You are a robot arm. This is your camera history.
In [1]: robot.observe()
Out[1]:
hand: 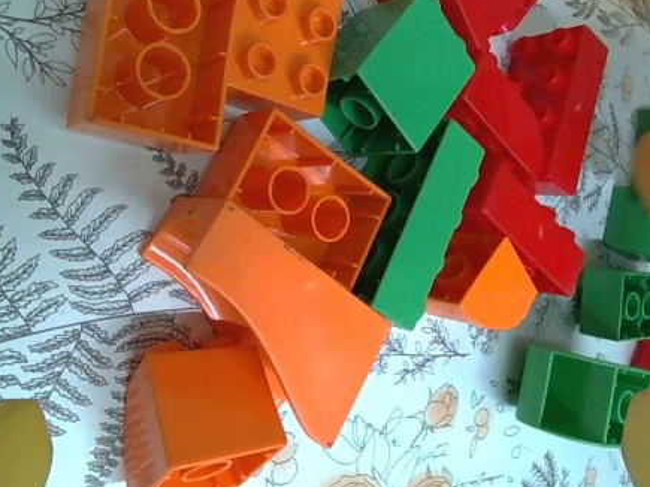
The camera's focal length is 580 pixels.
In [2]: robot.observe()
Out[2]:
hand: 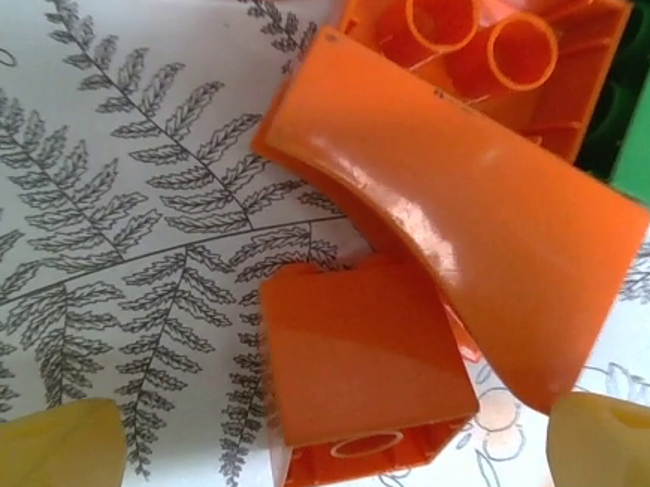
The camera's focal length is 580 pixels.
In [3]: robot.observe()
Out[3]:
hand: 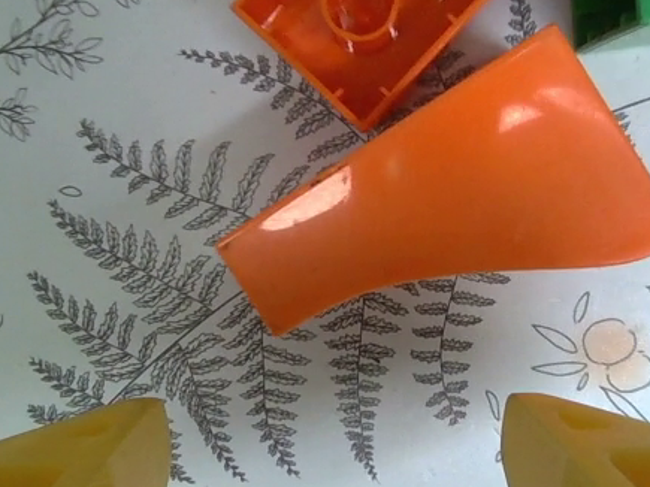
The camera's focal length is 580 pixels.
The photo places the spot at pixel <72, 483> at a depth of 0.067m.
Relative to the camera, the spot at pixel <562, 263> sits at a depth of 0.089m.
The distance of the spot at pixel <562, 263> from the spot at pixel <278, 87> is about 0.067m.
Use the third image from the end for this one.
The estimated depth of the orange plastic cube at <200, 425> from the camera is 0.141m.
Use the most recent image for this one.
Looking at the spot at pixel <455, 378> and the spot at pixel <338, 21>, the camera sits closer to the spot at pixel <338, 21>.
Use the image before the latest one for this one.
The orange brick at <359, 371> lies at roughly 0.095m from the camera.
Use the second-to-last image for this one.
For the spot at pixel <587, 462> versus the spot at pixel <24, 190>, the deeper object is the spot at pixel <24, 190>.
